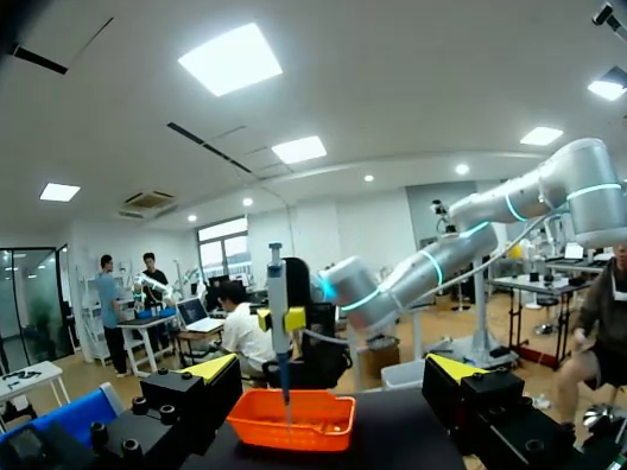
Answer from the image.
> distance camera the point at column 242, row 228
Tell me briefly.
The point at column 242, row 228 appears at a camera distance of 572.9 cm.
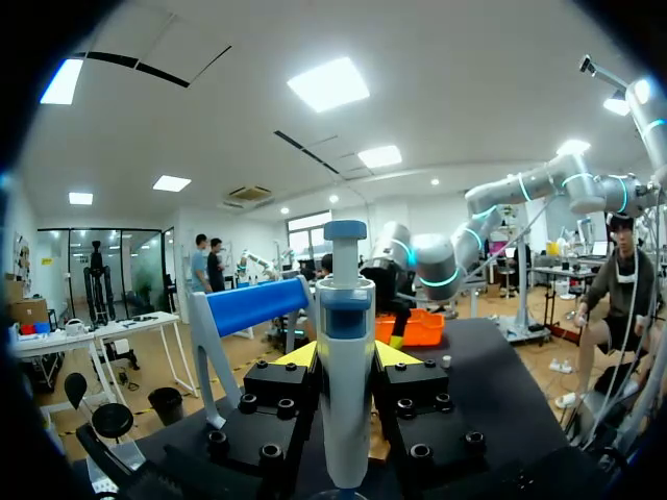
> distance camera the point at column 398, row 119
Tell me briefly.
The point at column 398, row 119 appears at a camera distance of 221.2 cm.
